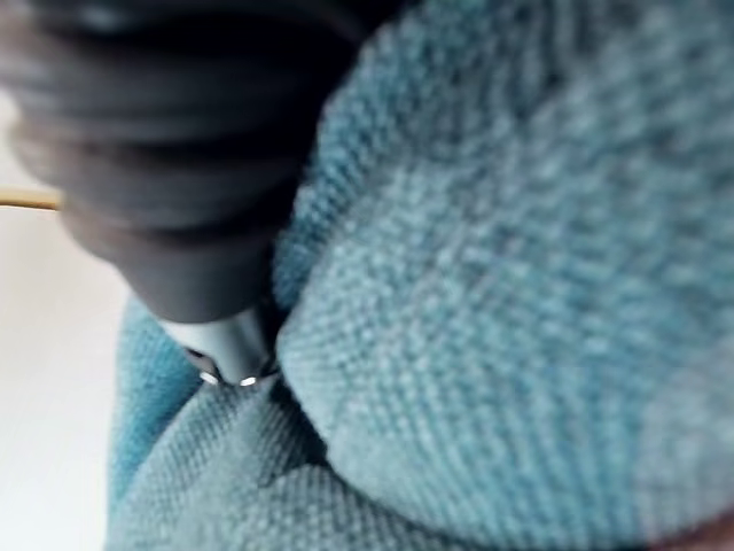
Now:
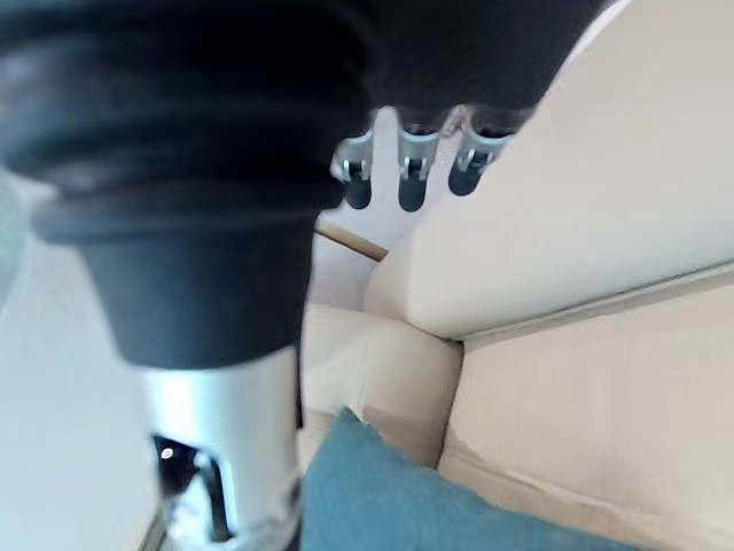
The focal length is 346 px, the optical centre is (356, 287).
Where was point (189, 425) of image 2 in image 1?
moved
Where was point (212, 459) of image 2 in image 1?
moved
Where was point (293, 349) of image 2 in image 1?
on the gripper
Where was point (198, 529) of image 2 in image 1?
moved
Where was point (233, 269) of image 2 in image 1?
on the gripper
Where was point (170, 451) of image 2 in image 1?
on the gripper
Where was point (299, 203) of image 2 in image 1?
on the gripper
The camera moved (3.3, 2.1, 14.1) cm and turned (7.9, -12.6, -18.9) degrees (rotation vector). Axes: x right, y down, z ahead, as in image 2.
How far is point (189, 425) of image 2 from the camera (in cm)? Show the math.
Match in image 1: it moved, so can't triangulate
Depth by eye ≈ 6.5 cm
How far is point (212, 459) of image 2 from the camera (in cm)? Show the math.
Match in image 1: it moved, so can't triangulate
Depth by eye ≈ 6.6 cm
